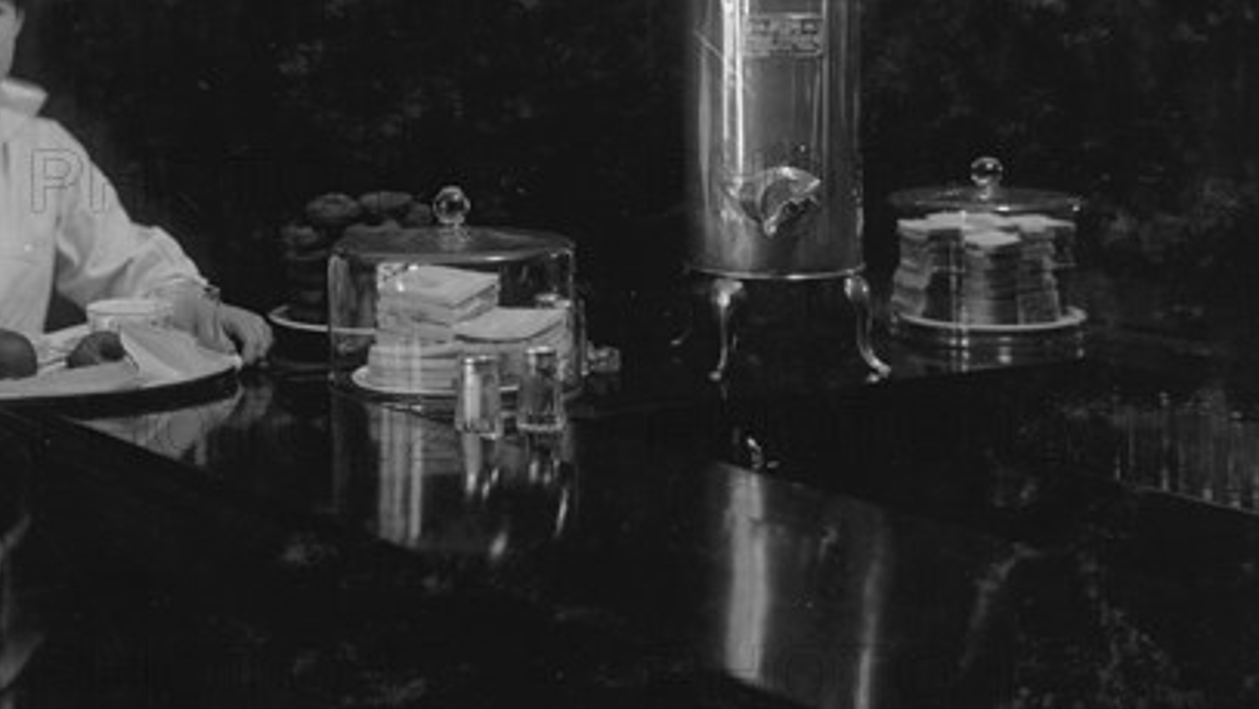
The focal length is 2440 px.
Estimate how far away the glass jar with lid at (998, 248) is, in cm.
360.2
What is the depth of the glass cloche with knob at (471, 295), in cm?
320.1
